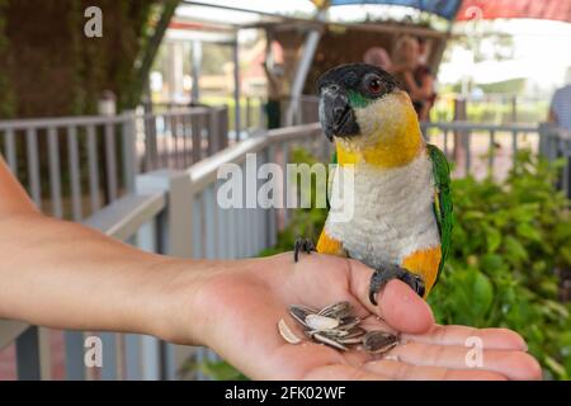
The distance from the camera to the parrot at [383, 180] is 526 mm.
